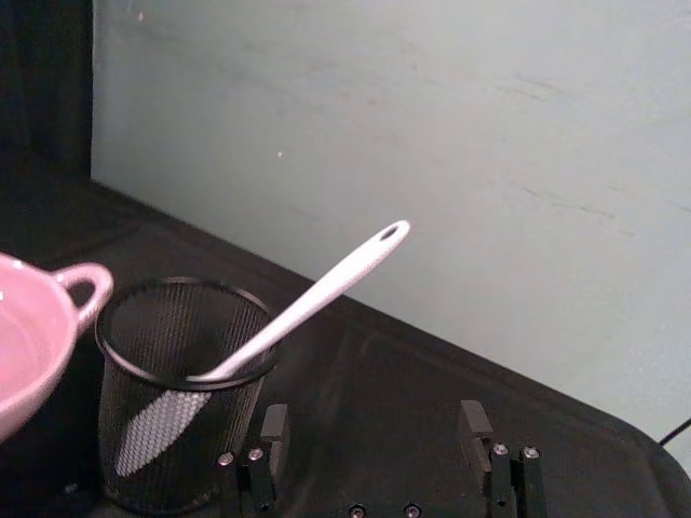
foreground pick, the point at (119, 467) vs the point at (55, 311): The point at (119, 467).
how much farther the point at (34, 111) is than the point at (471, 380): 38 centimeters.
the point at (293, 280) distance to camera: 47 centimeters.
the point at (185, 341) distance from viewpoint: 26 centimeters.
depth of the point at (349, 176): 75 centimeters.
